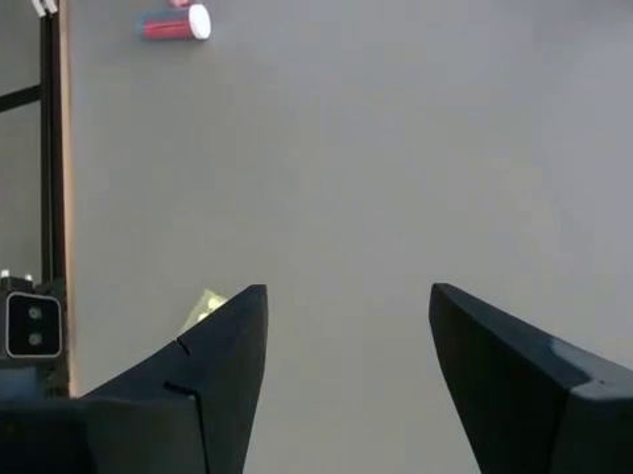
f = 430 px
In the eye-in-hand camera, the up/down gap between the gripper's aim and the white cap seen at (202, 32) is 9.3 centimetres up.
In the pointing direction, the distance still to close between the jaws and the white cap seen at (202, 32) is 30.8 centimetres.
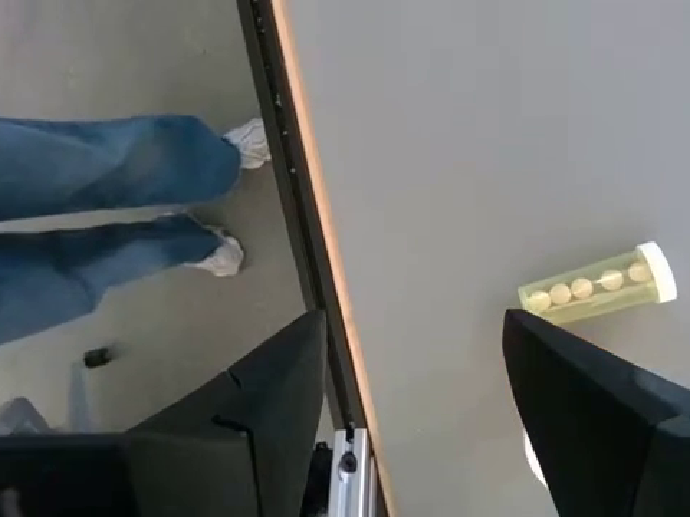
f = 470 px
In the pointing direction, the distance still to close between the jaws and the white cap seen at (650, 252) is 9.5 centimetres.
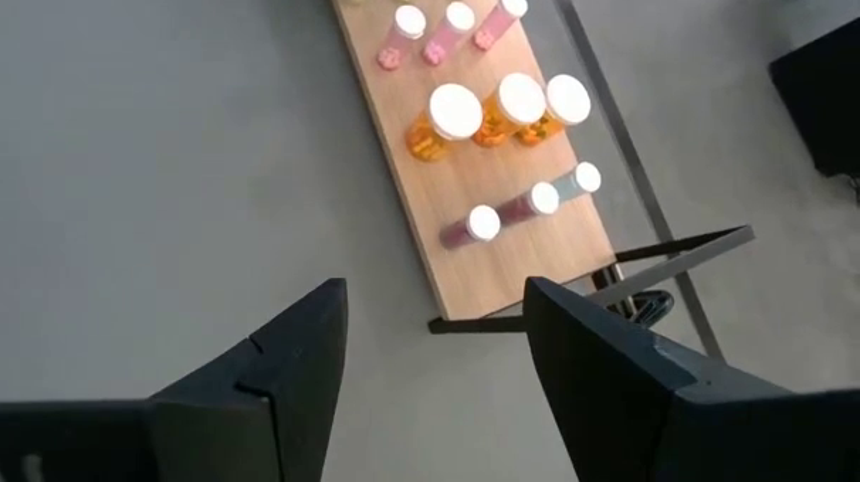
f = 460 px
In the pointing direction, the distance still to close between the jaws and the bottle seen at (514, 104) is 29.0 centimetres.
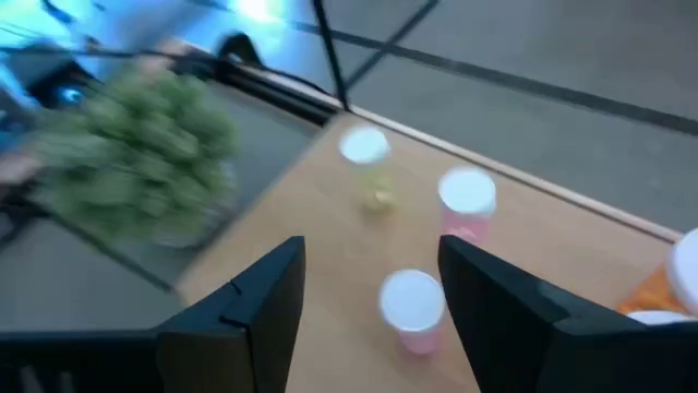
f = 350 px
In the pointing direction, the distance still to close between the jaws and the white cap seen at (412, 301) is 2.6 centimetres.
